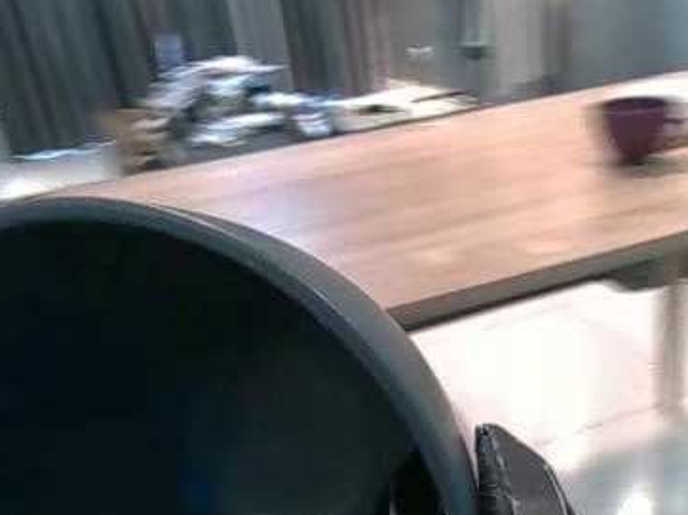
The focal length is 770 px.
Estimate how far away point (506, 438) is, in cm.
9.9
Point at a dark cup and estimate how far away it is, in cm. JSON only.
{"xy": [637, 122], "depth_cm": 82.8}
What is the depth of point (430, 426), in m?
0.08
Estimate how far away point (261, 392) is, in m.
0.15
